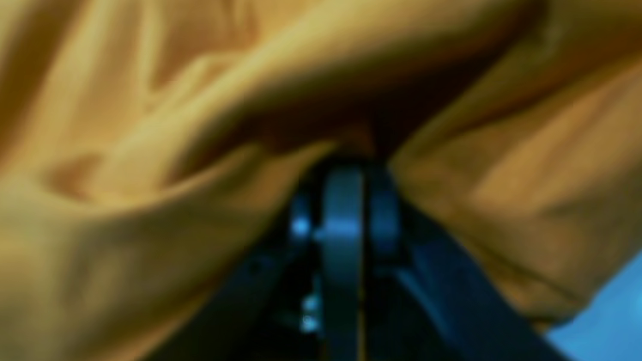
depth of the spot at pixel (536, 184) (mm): 100
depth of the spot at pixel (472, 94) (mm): 105
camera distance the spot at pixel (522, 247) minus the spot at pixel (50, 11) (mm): -45
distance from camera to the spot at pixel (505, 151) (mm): 106
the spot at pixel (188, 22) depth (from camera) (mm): 130
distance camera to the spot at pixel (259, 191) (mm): 111
